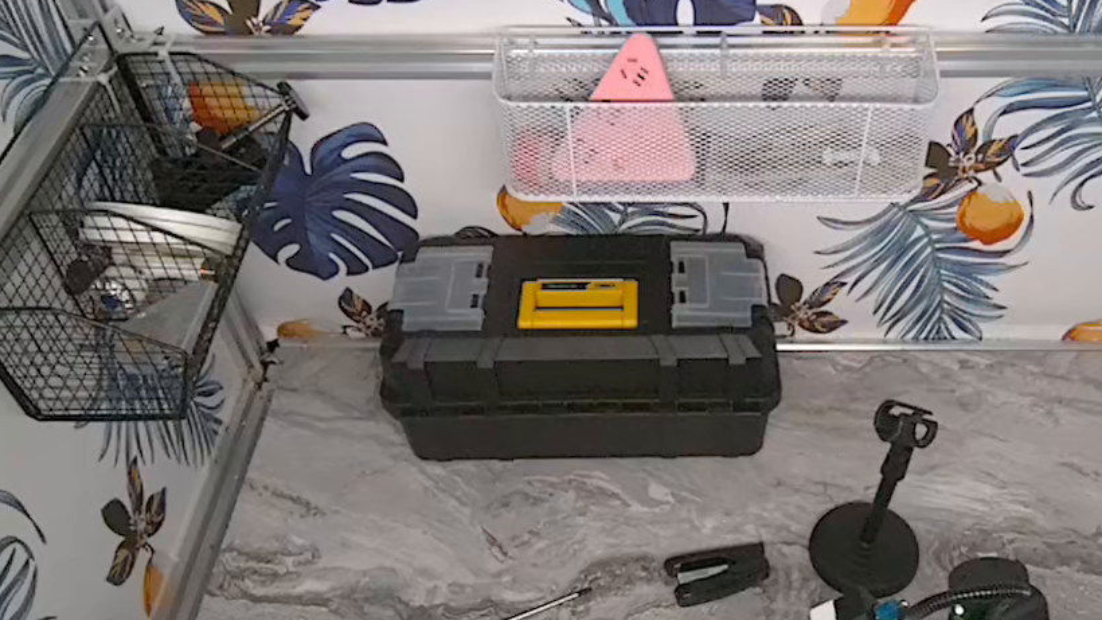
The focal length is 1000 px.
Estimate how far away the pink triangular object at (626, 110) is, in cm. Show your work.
Real size ≈ 12.2 cm
Edge pixels: (626, 41), (626, 180)
Size in the image = 180 − 41 = 139 px
Depth = focal length × real size / size in the image = 1000 × 12.2 / 139 = 87.8 cm
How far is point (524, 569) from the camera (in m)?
1.040
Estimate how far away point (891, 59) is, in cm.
94.0
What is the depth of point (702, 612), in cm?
100.2
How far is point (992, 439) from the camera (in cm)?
115.3
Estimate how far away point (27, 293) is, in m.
0.785
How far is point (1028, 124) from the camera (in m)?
1.033
